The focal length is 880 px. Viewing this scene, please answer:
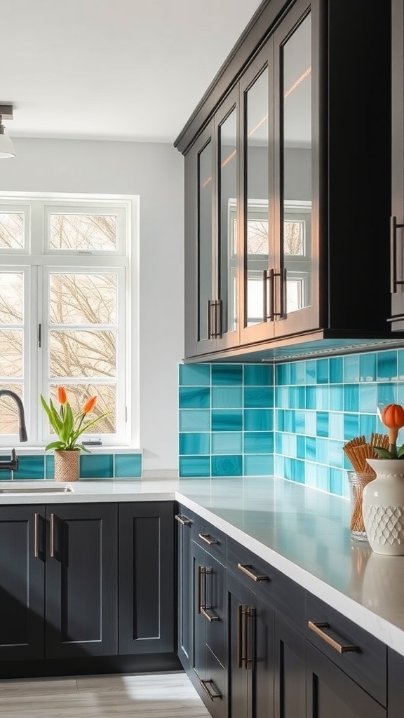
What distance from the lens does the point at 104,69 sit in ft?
11.1

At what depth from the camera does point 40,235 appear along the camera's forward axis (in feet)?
14.6

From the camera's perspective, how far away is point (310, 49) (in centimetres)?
236

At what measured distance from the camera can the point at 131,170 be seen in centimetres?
440

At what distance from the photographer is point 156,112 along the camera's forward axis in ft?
12.9

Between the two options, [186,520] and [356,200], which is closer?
[356,200]

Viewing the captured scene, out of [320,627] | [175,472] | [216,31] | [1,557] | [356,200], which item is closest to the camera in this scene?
[320,627]

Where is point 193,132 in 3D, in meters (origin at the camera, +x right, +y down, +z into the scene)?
(-0.04, -1.02, 3.98)

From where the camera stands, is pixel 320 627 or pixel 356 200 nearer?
pixel 320 627

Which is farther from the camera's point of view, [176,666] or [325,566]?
[176,666]

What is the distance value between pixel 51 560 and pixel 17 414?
3.08ft

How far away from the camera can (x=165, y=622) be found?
12.4 feet

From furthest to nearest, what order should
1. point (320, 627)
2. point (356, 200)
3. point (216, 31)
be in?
point (216, 31), point (356, 200), point (320, 627)

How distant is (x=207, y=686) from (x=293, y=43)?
7.06 feet

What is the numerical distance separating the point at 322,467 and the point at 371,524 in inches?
57.7

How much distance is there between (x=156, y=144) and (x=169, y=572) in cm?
209

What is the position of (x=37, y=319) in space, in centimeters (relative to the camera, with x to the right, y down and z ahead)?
(-83, -20, 444)

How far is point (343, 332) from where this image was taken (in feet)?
7.44

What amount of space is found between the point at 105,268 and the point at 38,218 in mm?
422

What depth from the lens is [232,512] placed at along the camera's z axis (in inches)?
116

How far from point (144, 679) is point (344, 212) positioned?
2.35 m

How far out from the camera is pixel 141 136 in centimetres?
430

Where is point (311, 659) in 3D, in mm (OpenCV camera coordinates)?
(237, 649, 1906)
